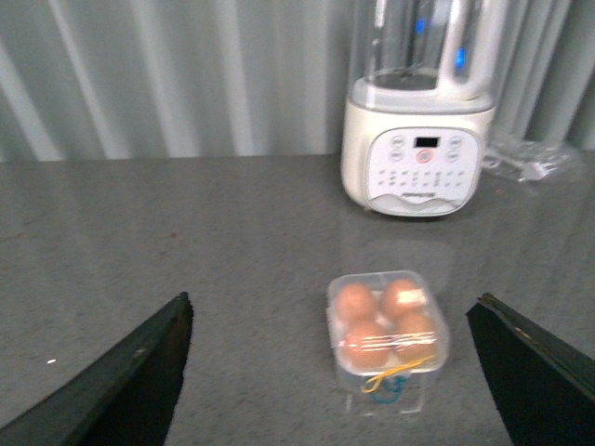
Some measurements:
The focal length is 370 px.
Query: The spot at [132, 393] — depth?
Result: 69 mm
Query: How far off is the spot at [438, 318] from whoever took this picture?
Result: 328 mm
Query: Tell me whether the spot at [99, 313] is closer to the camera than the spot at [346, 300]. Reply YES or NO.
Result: NO
